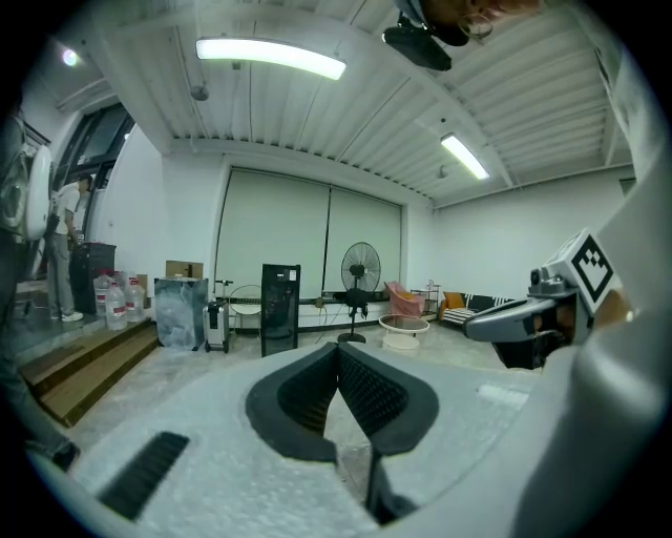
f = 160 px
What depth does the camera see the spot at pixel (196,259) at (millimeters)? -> About 1778 millimeters from the camera.
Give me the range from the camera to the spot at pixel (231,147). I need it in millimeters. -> Somewhere near 1835 millimeters.
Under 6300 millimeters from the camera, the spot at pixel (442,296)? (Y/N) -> Y
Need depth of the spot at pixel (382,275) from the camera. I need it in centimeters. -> Roughly 324.1 centimeters.
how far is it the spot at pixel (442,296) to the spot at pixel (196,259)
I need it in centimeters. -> It comes to 464.6 centimeters.
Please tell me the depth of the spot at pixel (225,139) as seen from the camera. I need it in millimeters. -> 1778 millimeters, roughly.
